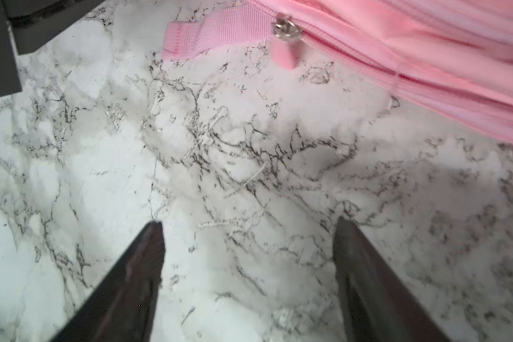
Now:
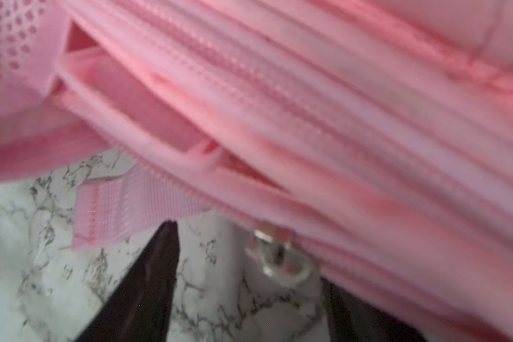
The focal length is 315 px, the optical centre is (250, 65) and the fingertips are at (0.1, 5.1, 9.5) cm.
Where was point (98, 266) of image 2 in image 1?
[193, 116]
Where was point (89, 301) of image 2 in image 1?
[186, 136]
